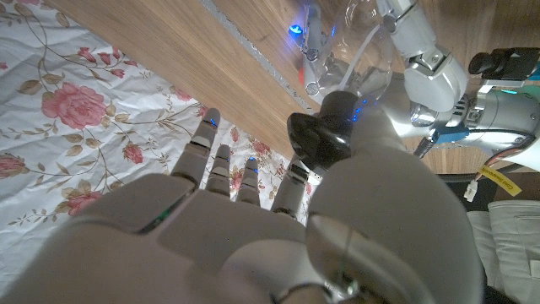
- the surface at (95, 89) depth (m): 0.383
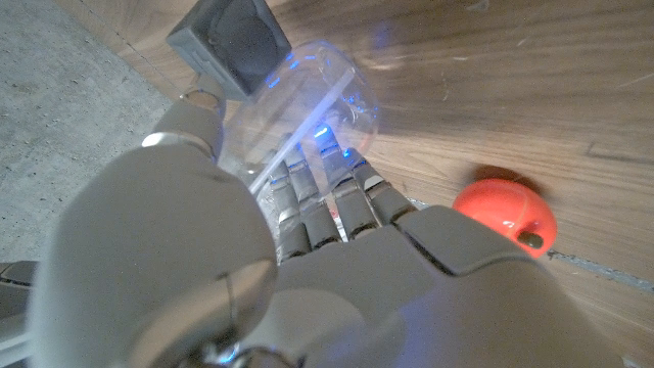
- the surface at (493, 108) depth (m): 0.128
